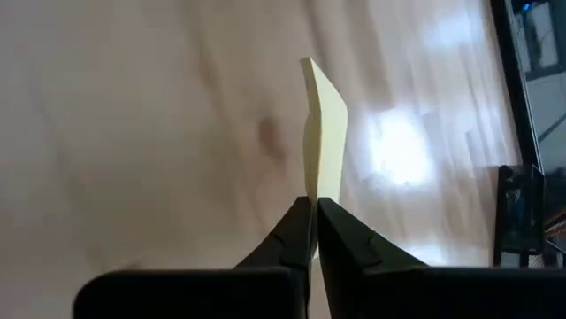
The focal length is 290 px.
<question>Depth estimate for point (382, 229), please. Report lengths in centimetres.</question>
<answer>25.6 centimetres</answer>
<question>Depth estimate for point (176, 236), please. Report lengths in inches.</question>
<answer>6.0 inches</answer>
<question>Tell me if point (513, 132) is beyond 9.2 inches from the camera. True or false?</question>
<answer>True</answer>
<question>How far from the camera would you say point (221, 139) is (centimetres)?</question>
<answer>17.2 centimetres</answer>
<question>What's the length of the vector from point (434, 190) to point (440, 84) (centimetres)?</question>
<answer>12.7 centimetres</answer>
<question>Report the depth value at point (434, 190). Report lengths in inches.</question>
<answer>12.4 inches</answer>
